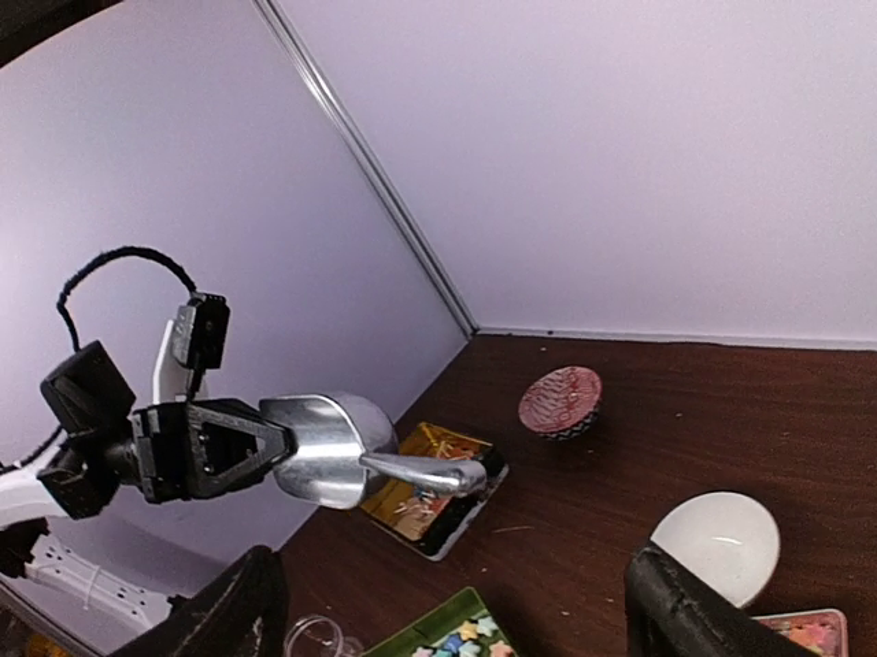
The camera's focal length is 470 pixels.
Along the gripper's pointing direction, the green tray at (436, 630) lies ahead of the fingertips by 19.9 centimeters.
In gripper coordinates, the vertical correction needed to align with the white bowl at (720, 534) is 23.2 centimeters down.
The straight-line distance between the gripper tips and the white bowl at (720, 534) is 38.8 centimeters.
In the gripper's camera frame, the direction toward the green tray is down.
